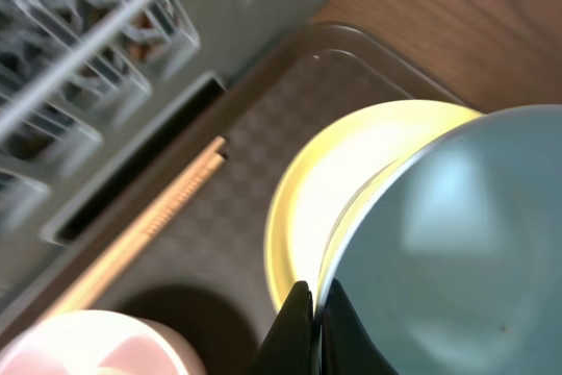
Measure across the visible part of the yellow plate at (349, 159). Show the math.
Actual span ≈ 14.7 cm
Edges: (267, 271), (420, 100)
Span in pixels = √((420 - 267)² + (271 - 100)²) = 229 px
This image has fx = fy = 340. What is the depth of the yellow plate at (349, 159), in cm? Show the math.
Depth = focal length × actual span / span in pixels = 340 × 14.7 / 229 = 21.8 cm
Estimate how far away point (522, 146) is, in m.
0.110
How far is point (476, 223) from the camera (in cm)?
12.6
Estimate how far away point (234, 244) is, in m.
0.229
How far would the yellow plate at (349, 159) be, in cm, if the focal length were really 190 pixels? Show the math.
Depth = focal length × actual span / span in pixels = 190 × 14.7 / 229 = 12.2 cm
